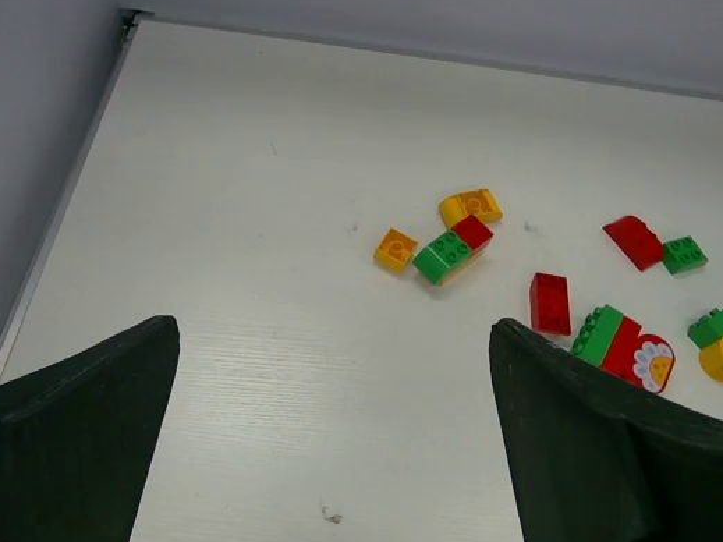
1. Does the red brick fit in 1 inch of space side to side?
No.
